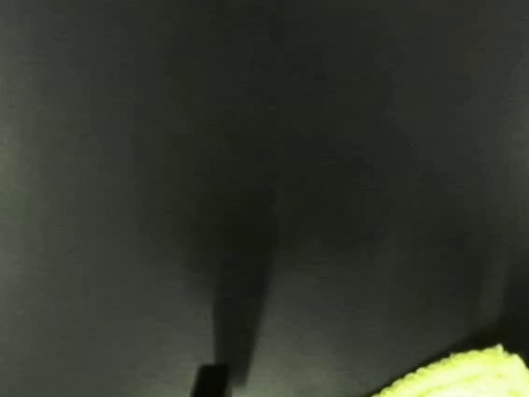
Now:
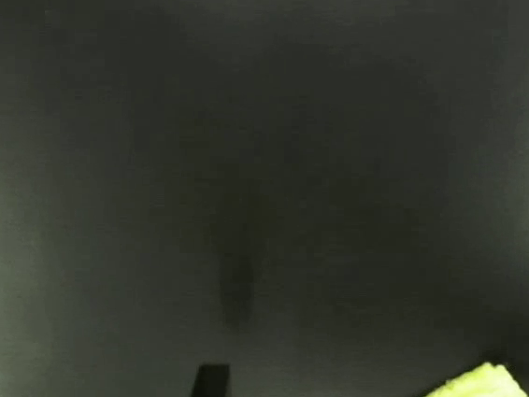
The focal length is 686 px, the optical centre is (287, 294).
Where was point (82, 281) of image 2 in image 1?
[58, 190]
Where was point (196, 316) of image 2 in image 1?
[186, 246]
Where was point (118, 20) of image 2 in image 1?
out of view
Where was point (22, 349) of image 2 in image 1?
out of view
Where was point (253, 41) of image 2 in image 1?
out of view
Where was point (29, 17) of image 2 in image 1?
out of view
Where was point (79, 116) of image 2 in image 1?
out of view
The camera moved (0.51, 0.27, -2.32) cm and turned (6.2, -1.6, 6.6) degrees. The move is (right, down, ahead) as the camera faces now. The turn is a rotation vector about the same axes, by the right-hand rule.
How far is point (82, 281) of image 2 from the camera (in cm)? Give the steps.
In image 1: (58, 190)
Lens distortion: small
Without the rotation = (58, 190) rotated by (-6.2, 1.6, -6.6) degrees = (75, 291)
Disparity in y = 291 - 281 = 10 px
Pixels from centre = 291 - 294 = -3 px
Depth = (focal length * move down - pixels from centre * move ahead) / disparity = (686 * 0.27 - (-3) * (-2.32)) / 10 = (185.22 - 6.96) / 10 = 178.26 / 10 = 17.8 cm
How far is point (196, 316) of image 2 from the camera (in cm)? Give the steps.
In image 1: (186, 246)
Lens distortion: small
Without the rotation = (186, 246) rotated by (-6.2, 1.6, -6.6) degrees = (205, 331)
Disparity in y = 331 - 316 = 15 px
Pixels from centre = 331 - 294 = 37 px
Depth = (focal length * move down - pixels from centre * move ahead) / disparity = (686 * 0.27 - 37 * (-2.32)) / 15 = (185.22 - (-85.84)) / 15 = 271.06 / 15 = 18.1 cm
